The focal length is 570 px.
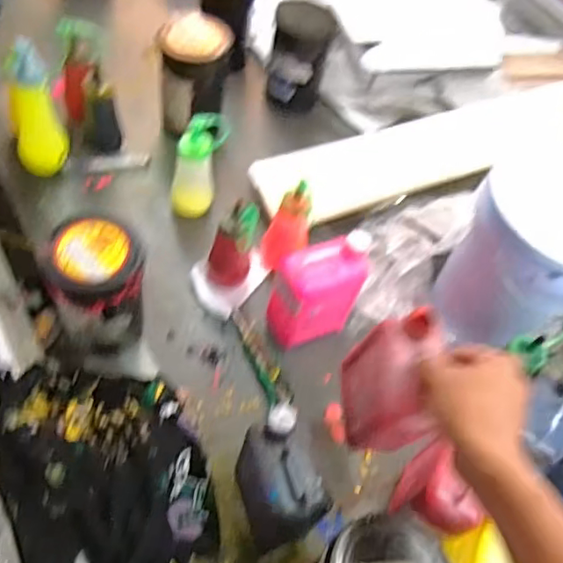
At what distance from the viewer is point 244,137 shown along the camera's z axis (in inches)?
39.20

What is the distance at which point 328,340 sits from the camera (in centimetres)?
78.3

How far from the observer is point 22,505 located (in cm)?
56.3

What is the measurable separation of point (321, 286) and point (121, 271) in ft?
0.765

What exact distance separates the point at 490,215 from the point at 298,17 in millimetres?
473

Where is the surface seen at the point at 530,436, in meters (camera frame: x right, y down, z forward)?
(0.268, 0.168, 0.618)

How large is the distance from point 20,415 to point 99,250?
195 mm

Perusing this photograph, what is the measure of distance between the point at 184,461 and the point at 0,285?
357 millimetres

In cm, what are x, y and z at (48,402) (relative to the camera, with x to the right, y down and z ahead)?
(-25.1, 13.0, 59.6)

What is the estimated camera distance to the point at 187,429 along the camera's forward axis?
0.637m

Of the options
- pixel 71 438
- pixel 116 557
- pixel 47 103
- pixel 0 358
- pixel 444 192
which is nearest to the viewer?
pixel 116 557

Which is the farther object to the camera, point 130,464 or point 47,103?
point 47,103

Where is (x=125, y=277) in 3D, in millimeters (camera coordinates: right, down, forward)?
(-172, -4, 622)

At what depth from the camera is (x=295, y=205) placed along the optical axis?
75.9 centimetres

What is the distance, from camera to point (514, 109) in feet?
3.491

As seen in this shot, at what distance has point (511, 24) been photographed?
4.606 feet

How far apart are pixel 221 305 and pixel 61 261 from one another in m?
0.243

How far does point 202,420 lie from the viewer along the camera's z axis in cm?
69.4

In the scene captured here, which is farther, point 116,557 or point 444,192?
point 444,192

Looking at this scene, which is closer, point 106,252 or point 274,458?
point 274,458

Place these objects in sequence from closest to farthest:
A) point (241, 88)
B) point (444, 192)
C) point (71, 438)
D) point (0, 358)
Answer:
1. point (71, 438)
2. point (0, 358)
3. point (444, 192)
4. point (241, 88)

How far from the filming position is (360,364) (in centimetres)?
57.1

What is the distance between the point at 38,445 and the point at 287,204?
42.3cm
